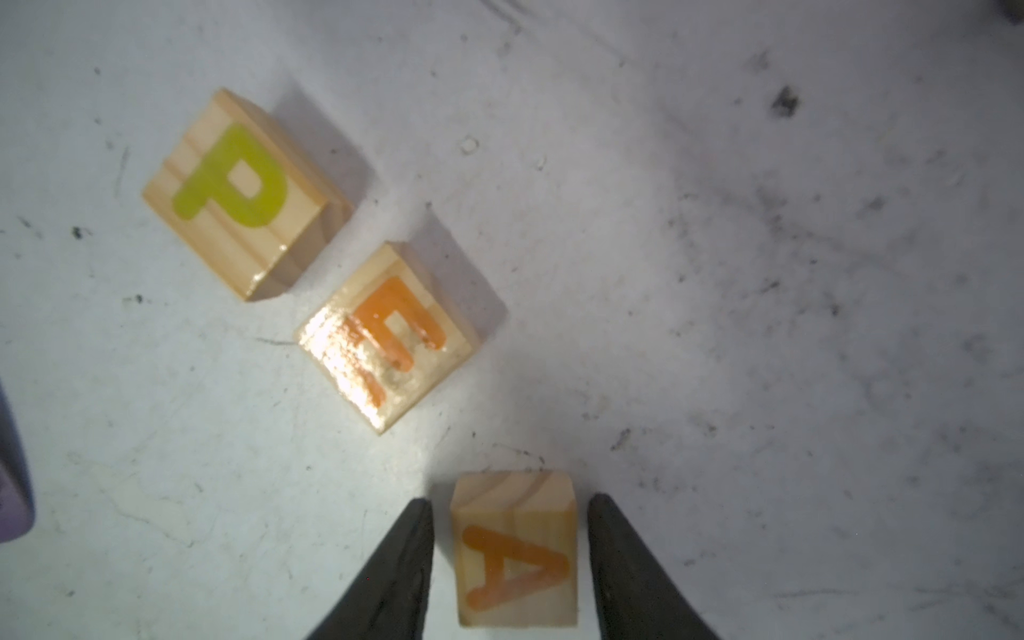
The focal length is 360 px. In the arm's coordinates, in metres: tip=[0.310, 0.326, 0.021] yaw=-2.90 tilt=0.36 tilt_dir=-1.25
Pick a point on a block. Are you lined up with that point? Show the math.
Block: at (240, 192)
Going straight down, the gripper lands at: (507, 517)
Gap right in the picture ~ -0.057 m
Gap up in the picture ~ 0.076 m
Picture right, in the arm's axes = (cos(yaw), sin(yaw)) = (cos(-2.90), sin(-2.90)) = (-0.971, -0.239)
Picture up, in the arm's axes = (-sin(yaw), cos(yaw)) = (0.239, -0.971)
Move = gap right * picture right + gap up * picture up = -0.057 * (-0.971, -0.239) + 0.076 * (0.239, -0.971) = (0.074, -0.060) m
New position = tip + move = (0.310, 0.326) + (0.074, -0.060) = (0.384, 0.266) m
Length of the move = sqrt(0.074**2 + (-0.060)**2) = 0.095 m
Lined up (within 0.02 m)? 0.095 >= 0.02, so no
